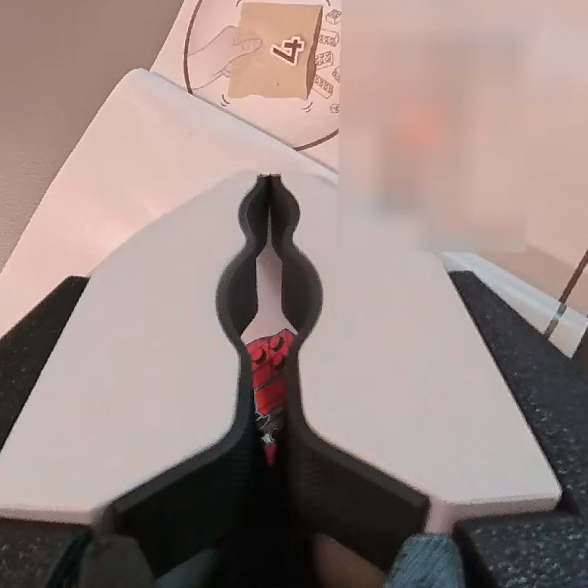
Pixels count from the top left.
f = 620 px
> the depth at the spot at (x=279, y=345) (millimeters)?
148 mm
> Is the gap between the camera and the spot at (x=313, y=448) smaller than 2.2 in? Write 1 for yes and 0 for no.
0
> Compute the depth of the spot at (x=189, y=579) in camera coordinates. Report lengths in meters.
0.149 m
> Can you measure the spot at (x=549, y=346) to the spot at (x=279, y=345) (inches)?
2.9 in
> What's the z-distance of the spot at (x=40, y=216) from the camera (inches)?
6.6 in
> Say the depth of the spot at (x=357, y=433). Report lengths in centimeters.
7.4 cm
